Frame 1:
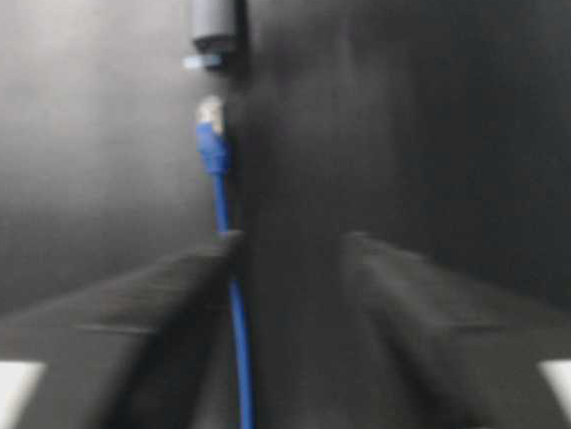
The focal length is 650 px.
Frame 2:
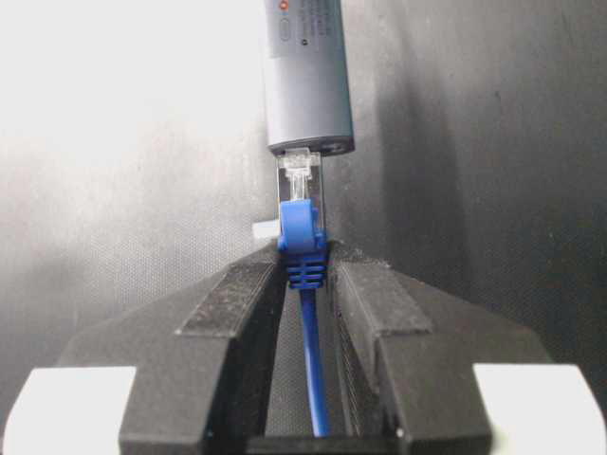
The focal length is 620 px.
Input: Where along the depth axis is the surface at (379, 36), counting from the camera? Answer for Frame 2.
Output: Close to 247 millimetres.
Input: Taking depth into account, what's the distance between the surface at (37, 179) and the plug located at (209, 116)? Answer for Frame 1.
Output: Around 87 millimetres, point to point.
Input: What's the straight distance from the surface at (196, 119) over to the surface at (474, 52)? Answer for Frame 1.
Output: That's roughly 138 millimetres.
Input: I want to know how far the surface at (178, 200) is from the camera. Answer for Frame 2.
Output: It's 236 millimetres away.
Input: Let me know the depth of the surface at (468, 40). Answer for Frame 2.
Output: It's roughly 241 millimetres from the lens.
